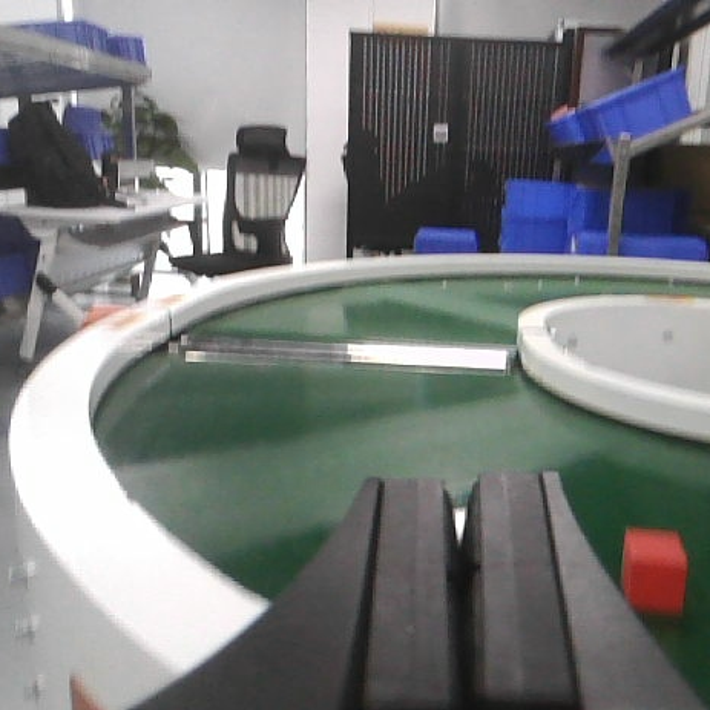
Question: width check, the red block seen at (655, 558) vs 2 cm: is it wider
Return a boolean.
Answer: True

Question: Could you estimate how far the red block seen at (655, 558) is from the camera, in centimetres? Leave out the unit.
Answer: 48.4

